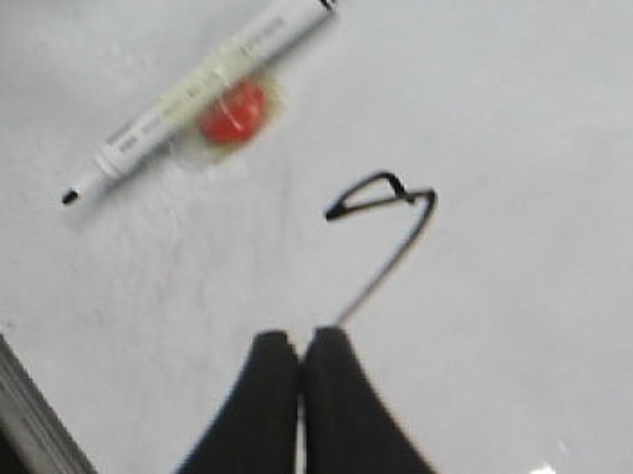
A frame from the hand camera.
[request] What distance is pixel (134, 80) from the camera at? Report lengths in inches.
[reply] 14.6in
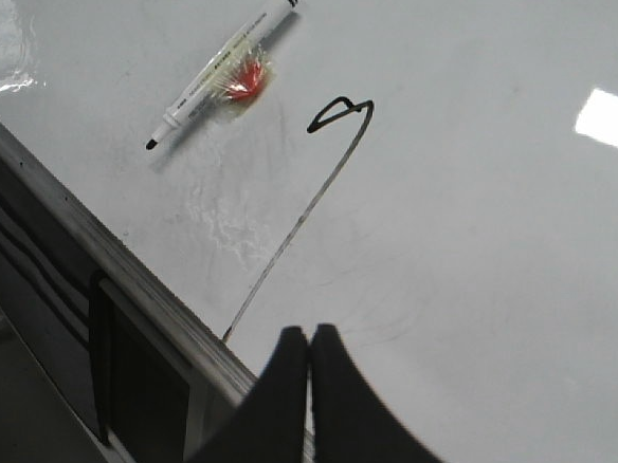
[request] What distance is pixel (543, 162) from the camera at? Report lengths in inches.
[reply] 10.0in
